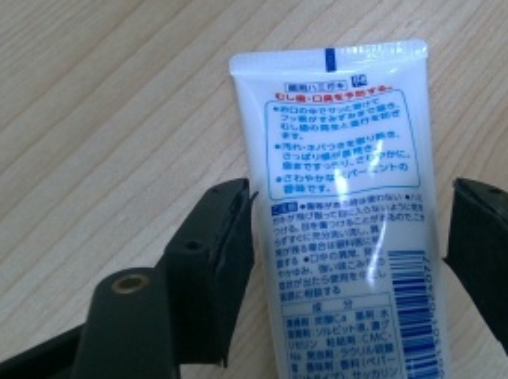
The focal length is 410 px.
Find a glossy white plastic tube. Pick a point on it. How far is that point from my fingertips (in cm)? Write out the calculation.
Where the fingertips would meet: pixel (343, 212), depth ~ 11.4 cm
Glossy white plastic tube: pixel (334, 101), depth ~ 11.8 cm
Ahead = object depth - fingertip depth = 11.8 - 11.4 = 0.4 cm
Right of the fingertips ~ -0.2 cm
Down from the fingertips ~ -3.2 cm
Distance = sqrt(ahead**2 + right**2 + down**2) = sqrt(0.4**2 + (-0.2)**2 + (-3.2)**2) = 3.2 cm
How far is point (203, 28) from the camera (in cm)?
13.3
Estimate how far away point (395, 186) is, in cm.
10.7
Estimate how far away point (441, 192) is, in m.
0.128
